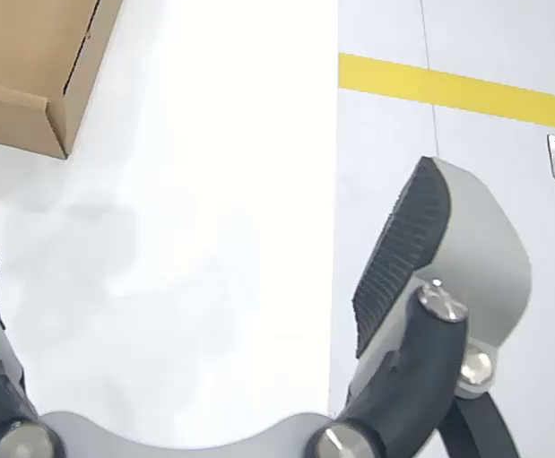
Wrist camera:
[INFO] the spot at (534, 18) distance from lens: 115.2 centimetres
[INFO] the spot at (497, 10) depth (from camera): 111.2 centimetres
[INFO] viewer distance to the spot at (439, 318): 8.2 centimetres
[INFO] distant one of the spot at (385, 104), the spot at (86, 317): the spot at (385, 104)
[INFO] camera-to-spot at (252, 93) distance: 25.7 centimetres
